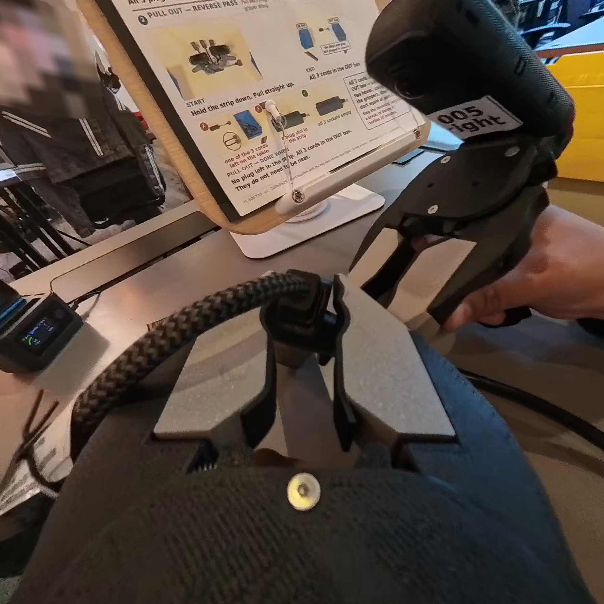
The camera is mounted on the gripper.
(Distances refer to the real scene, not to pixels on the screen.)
Give me the direct distance from the point at (309, 284) to the point at (318, 456). 12.5 centimeters
Can you tell how far the point at (318, 456) is from the camera? 18.0 centimeters
The point at (30, 354) or the point at (522, 80), farther from camera? The point at (30, 354)
Find the real distance, not the image one, between the point at (30, 354) and the point at (414, 273). 36.1 centimeters
Checking: how far is the point at (3, 430) from my camera right now? 24.4 centimeters
i need the depth for the point at (162, 24) 21.8 centimeters
